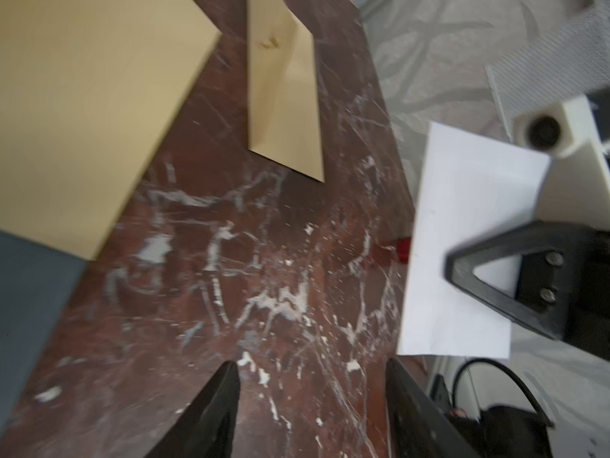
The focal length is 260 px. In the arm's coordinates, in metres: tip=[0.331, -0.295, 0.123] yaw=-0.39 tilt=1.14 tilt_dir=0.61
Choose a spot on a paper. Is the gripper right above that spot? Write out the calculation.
Paper: pixel (459, 221)
Where the gripper would land: (179, 361)
Offset right in the image ≈ 0.078 m
Offset up in the image ≈ 0.070 m
Image right, in the arm's axes = (cos(yaw), sin(yaw)) = (cos(-0.39), sin(-0.39)) = (0.925, -0.380)
Image up, in the arm's axes = (-sin(yaw), cos(yaw)) = (0.380, 0.925)
Move = offset right × image right + offset up × image up = 0.078 × (0.925, -0.380) + 0.070 × (0.380, 0.925) = (0.099, 0.035) m
New position = tip + move = (0.331, -0.295) + (0.099, 0.035) = (0.430, -0.260) m
Length of the move = √(0.099² + 0.035²) = 0.105 m
Lined up (within 0.02 m)? 0.105 ≥ 0.02, so no
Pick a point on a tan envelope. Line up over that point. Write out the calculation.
Tan envelope: pixel (59, 118)
Where the gripper would land: (179, 361)
Offset right in the image ≈ -0.091 m
Offset up in the image ≈ 0.115 m
Image right, in the arm's axes = (cos(yaw), sin(yaw)) = (cos(-0.39), sin(-0.39)) = (0.925, -0.380)
Image up, in the arm's axes = (-sin(yaw), cos(yaw)) = (0.380, 0.925)
Move = offset right × image right + offset up × image up = -0.091 × (0.925, -0.380) + 0.115 × (0.380, 0.925) = (-0.040, 0.141) m
New position = tip + move = (0.331, -0.295) + (-0.040, 0.141) = (0.291, -0.154) m
Length of the move = √((-0.040)² + 0.141²) = 0.147 m
Lined up before the move (within 0.02 m)? 0.147 ≥ 0.02, so no
